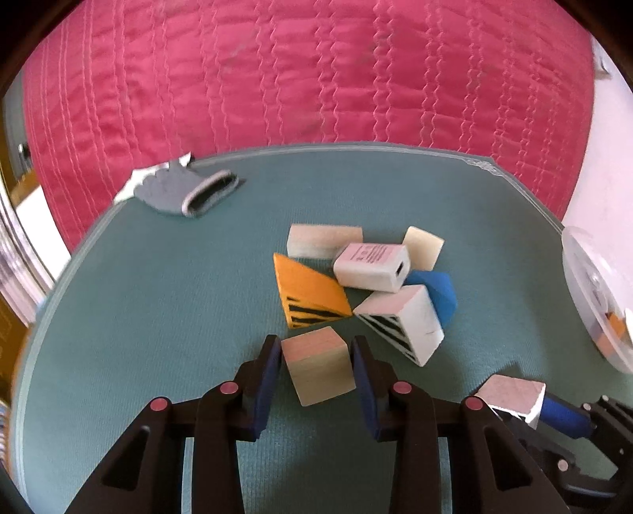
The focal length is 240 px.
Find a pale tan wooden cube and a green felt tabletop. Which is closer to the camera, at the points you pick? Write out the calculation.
Pale tan wooden cube: at (319, 370), depth ≈ 11.1 cm
Green felt tabletop: at (158, 316), depth ≈ 15.8 cm
Depths: 11.1 < 15.8
Closer to the camera: pale tan wooden cube
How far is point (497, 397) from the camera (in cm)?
10.1
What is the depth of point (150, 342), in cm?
14.2
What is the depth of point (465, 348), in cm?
13.7
